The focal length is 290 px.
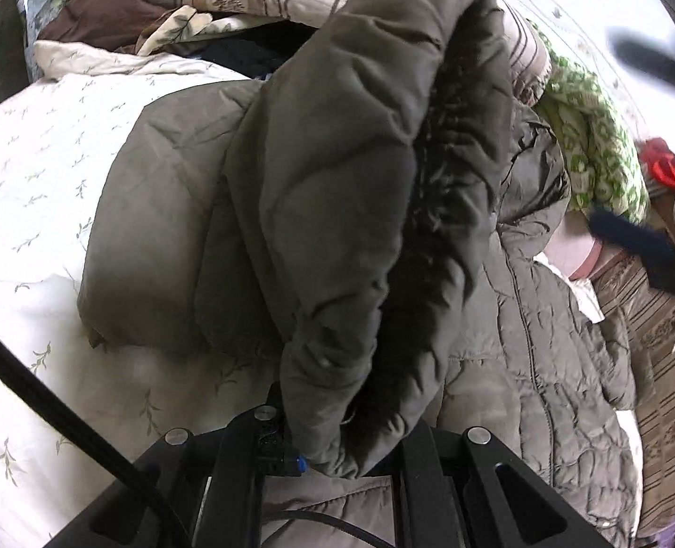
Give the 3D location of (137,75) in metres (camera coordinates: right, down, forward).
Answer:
(-0.296, -0.302, 0.278)

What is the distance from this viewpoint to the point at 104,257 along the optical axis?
87 millimetres

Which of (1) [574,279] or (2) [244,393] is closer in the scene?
(2) [244,393]

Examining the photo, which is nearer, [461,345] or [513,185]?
[461,345]

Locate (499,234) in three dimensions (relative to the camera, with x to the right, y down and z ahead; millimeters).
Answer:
(236, -58, 371)

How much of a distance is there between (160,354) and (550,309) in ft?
1.46

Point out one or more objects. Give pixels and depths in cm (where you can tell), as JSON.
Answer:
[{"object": "large olive-grey quilted puffer jacket", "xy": [532, 366], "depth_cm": 23.2}, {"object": "white leaf-print cover", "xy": [24, 210]}, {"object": "black cable", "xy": [44, 392]}, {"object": "green patterned cloth", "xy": [593, 140]}]

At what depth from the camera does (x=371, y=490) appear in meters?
0.11

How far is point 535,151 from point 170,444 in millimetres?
563

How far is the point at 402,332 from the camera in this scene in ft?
0.19

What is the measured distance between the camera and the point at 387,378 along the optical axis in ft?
0.20

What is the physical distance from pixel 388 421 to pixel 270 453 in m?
0.03

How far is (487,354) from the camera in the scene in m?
0.21

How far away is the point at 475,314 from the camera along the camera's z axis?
23.4 centimetres

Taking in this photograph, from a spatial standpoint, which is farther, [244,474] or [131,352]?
[131,352]

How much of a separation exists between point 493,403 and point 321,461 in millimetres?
170

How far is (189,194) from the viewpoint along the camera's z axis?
93 millimetres

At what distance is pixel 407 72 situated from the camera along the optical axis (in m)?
0.04
